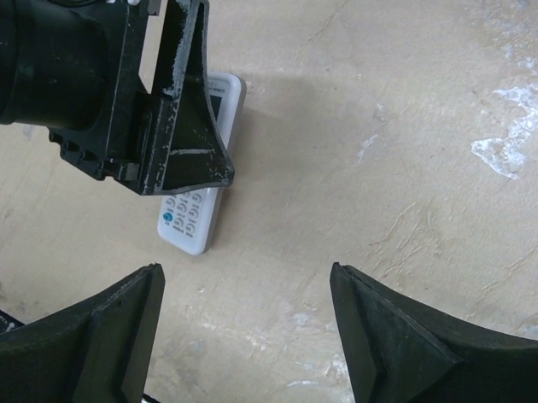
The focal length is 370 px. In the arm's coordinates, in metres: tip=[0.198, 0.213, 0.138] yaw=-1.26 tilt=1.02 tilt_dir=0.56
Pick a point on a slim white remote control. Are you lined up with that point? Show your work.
Slim white remote control: at (188, 211)
Going straight down, the gripper lands at: (315, 266)
Offset right in the image ≈ -0.087 m
Offset up in the image ≈ 0.040 m
Image right, in the arm's axes = (cos(yaw), sin(yaw)) = (cos(-1.26), sin(-1.26)) = (0.306, -0.952)
Image up, in the arm's axes = (-sin(yaw), cos(yaw)) = (0.952, 0.306)
Move = offset right · image right + offset up · image up = -0.087 · (0.306, -0.952) + 0.040 · (0.952, 0.306) = (0.011, 0.095) m
New position = tip + move = (0.198, 0.213) + (0.011, 0.095) = (0.209, 0.308) m
Distance to move = √(0.011² + 0.095²) = 0.096 m
Lined up (within 0.02 m)? 0.096 ≥ 0.02, so no
